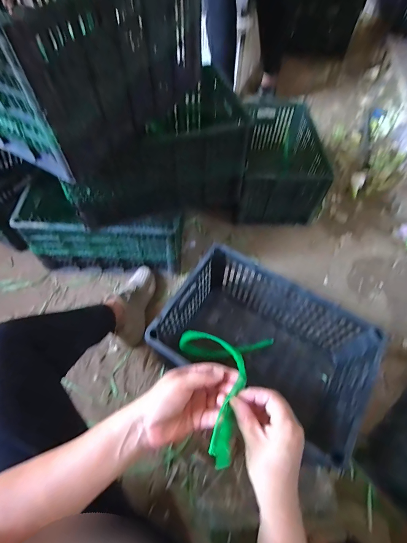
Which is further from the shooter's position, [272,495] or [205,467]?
[205,467]

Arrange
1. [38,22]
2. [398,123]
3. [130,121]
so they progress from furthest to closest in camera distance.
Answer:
[398,123] > [130,121] > [38,22]

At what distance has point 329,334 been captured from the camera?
2.379ft

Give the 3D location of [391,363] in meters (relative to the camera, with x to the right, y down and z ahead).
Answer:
(0.561, 0.276, 0.830)

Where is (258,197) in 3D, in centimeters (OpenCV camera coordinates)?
(19.2, -25.8, 96.2)

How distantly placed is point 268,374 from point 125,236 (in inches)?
21.10

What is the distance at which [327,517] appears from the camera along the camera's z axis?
1.856 ft

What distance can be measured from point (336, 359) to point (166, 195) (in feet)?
2.11

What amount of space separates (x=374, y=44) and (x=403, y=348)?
239.9 cm

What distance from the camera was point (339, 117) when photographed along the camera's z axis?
153.5 centimetres

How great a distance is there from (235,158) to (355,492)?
81.7 cm

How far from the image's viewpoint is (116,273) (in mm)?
935

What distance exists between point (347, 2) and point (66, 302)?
7.559 feet

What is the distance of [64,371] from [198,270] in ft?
1.15

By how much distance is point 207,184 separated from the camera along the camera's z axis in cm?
72.3

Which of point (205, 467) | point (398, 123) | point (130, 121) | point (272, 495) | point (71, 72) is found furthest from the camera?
point (398, 123)

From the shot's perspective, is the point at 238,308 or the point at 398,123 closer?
the point at 238,308

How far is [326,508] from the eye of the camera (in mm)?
591

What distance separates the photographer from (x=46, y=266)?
0.91 metres

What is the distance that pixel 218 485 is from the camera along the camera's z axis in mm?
639

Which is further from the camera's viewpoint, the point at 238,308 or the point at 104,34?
the point at 238,308

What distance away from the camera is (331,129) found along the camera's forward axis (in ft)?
4.87

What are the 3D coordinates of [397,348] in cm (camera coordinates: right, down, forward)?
(58.7, 23.3, 83.9)
